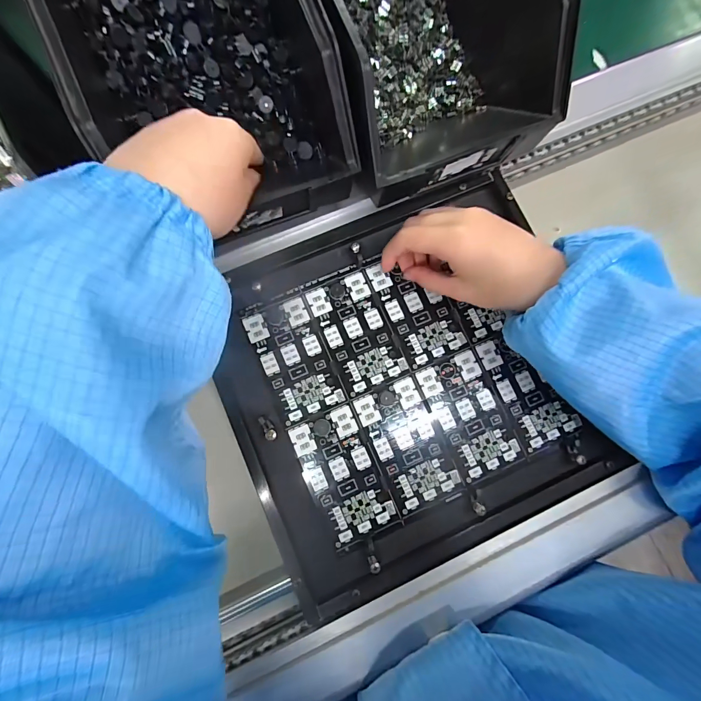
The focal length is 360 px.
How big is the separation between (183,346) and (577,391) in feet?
0.807

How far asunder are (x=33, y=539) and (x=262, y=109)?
0.307 m

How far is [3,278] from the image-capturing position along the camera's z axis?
11.7cm

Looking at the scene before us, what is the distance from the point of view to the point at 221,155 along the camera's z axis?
183 mm

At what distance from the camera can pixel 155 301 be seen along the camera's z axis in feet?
0.472

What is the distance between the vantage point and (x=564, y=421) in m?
0.295

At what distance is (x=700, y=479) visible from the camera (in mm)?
239

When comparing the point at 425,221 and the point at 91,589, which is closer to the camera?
the point at 91,589

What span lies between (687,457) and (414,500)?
0.663ft

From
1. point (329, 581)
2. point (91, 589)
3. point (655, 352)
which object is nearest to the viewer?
point (91, 589)

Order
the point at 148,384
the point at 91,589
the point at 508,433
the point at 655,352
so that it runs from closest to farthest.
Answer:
the point at 148,384 → the point at 91,589 → the point at 655,352 → the point at 508,433

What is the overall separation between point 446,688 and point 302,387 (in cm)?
20.7

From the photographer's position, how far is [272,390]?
0.949ft

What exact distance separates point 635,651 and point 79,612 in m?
0.309

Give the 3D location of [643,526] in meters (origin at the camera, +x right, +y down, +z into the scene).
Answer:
(0.226, 0.136, 0.275)

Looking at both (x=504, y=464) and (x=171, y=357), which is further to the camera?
(x=504, y=464)

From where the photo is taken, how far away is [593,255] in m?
0.213

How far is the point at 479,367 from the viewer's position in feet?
0.982

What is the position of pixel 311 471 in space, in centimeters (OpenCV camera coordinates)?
(-3.0, 9.5, 28.0)

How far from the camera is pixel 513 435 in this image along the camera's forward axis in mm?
292

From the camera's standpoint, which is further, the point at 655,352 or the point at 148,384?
the point at 655,352

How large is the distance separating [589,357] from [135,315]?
248mm

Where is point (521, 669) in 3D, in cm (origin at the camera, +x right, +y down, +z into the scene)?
(9.5, 17.8, 19.9)
